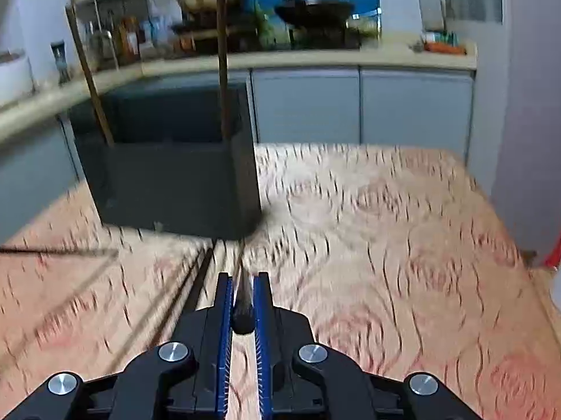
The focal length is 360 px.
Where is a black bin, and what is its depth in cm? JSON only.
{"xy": [170, 175], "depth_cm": 36.9}
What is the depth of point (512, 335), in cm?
21.5
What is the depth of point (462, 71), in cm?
91.0
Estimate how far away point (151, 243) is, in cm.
40.7
